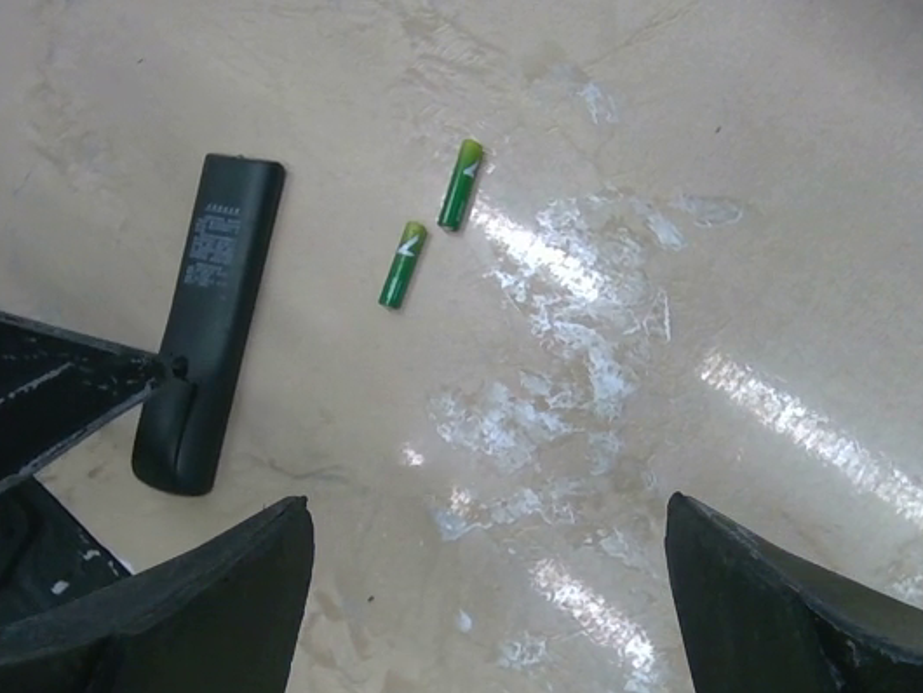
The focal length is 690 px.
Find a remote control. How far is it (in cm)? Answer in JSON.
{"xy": [209, 314], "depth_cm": 35.8}
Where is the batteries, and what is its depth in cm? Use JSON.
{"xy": [401, 263], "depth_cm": 33.6}
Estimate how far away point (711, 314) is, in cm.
30.2
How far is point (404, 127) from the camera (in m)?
0.35
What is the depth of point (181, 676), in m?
0.09
